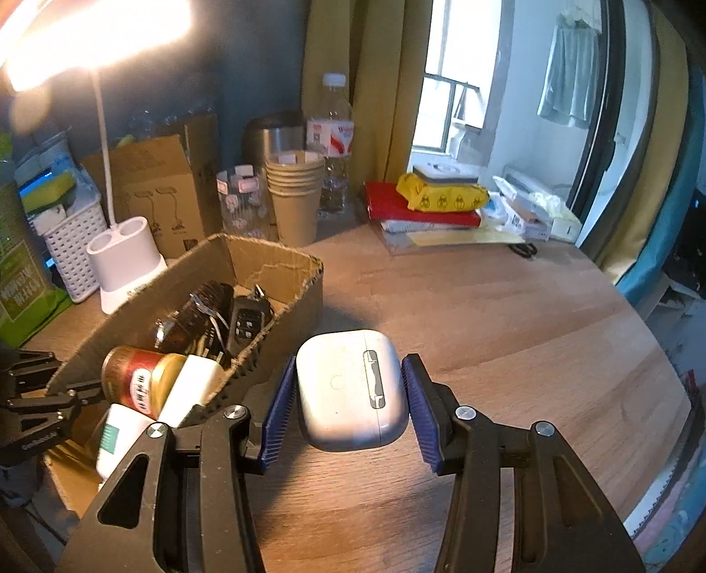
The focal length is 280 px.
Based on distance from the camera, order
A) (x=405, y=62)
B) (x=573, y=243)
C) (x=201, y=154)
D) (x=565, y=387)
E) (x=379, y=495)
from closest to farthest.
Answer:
(x=379, y=495) < (x=565, y=387) < (x=201, y=154) < (x=405, y=62) < (x=573, y=243)

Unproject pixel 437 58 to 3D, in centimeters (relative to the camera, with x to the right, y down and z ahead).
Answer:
(64.9, -172.4, 149.3)

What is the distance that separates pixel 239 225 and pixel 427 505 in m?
0.338

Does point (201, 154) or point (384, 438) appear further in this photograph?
point (201, 154)

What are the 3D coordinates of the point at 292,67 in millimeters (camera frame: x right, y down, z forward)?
(-84, -310, 295)

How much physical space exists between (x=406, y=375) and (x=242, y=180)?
10.73 inches

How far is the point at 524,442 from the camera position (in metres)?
0.063

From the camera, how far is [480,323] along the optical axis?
0.912 ft

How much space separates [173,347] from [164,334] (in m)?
0.013

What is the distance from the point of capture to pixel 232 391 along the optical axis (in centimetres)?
14.1

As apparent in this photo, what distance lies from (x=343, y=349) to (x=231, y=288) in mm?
193

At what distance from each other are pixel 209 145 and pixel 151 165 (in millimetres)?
93

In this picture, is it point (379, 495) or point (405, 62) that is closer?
point (379, 495)

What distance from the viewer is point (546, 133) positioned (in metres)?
1.628

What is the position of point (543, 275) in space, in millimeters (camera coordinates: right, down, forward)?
(292, -17, 351)

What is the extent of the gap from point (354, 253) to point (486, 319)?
184 millimetres

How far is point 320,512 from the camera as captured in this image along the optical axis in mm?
137

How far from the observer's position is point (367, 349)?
111 millimetres

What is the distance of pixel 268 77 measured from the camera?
295 mm

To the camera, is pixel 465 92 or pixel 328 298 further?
pixel 465 92

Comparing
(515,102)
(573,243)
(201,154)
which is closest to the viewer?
(201,154)

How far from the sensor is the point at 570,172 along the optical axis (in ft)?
4.798

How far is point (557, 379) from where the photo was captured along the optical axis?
0.218 metres
